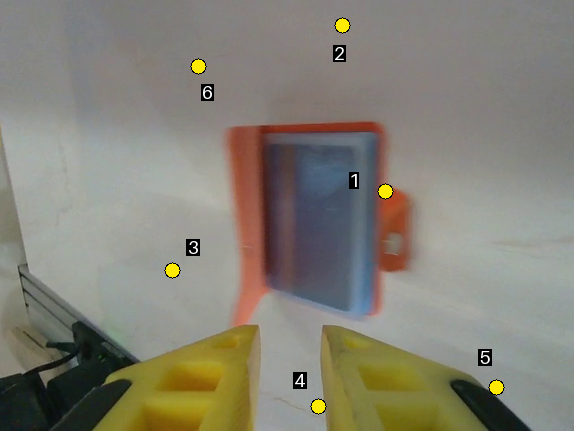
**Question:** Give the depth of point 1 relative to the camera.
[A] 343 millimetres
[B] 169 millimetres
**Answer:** [B]

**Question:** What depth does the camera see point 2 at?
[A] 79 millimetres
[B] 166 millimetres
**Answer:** [B]

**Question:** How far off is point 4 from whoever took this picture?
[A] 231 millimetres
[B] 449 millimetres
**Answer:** [A]

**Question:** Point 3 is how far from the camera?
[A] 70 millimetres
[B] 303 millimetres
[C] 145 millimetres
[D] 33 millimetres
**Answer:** [B]

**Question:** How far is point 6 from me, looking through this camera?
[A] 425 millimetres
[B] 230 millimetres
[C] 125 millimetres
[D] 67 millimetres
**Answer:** [B]

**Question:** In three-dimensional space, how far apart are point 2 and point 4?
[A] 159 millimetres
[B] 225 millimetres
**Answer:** [B]

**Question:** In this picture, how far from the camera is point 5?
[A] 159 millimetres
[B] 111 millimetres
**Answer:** [A]

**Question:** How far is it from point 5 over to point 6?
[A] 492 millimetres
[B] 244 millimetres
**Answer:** [B]

